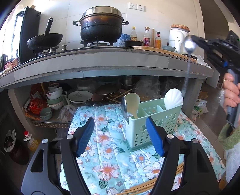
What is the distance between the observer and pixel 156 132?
0.266 ft

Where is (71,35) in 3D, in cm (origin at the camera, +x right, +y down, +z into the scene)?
(-48.2, -59.0, 66.2)

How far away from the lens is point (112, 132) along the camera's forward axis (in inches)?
13.04

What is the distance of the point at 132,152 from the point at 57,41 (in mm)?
762

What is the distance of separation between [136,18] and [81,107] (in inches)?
37.60

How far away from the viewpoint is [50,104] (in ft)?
1.864

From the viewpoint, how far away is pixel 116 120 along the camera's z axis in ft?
1.278

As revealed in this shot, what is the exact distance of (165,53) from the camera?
0.368 m

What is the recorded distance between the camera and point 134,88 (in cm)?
66.0

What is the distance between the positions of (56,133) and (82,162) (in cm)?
86.8

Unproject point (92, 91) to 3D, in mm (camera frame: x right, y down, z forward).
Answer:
(-231, -34, 745)

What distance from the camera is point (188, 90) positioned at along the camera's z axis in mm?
622

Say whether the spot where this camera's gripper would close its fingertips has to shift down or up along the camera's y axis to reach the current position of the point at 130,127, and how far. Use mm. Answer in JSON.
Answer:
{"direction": "down", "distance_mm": 49}

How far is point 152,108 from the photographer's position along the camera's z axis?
296mm

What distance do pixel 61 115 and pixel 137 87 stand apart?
57.4 centimetres

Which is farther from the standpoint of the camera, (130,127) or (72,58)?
(72,58)

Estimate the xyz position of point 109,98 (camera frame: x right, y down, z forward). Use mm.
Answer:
(-80, 25, 660)

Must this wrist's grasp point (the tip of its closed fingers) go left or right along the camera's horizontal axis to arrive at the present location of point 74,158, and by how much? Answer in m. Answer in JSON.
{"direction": "left", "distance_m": 0.034}

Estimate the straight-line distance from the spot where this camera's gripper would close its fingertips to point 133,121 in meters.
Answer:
0.089

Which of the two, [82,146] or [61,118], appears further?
[61,118]

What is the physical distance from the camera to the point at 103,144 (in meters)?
0.277

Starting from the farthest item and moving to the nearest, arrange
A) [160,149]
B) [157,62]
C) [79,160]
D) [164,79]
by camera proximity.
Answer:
[164,79], [157,62], [79,160], [160,149]

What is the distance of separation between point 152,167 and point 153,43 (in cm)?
101.8

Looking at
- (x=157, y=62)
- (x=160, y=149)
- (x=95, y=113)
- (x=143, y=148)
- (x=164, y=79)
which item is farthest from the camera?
(x=164, y=79)

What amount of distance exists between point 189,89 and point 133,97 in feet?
2.063

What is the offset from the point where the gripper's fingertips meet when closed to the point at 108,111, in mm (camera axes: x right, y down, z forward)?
(-59, 41, 313)

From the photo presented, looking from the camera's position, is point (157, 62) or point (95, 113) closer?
point (157, 62)
